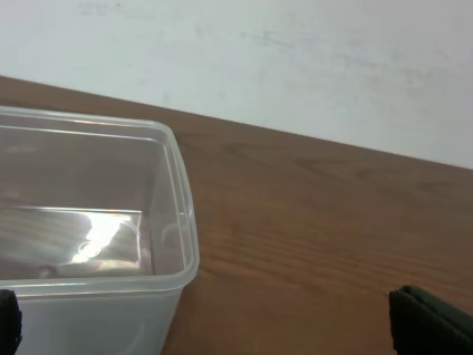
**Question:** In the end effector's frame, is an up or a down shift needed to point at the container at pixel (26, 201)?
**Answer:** down

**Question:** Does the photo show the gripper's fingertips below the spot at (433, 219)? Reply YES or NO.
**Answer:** YES

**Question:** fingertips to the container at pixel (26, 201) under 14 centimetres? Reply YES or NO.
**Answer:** NO

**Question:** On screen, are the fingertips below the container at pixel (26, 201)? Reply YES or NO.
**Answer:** YES

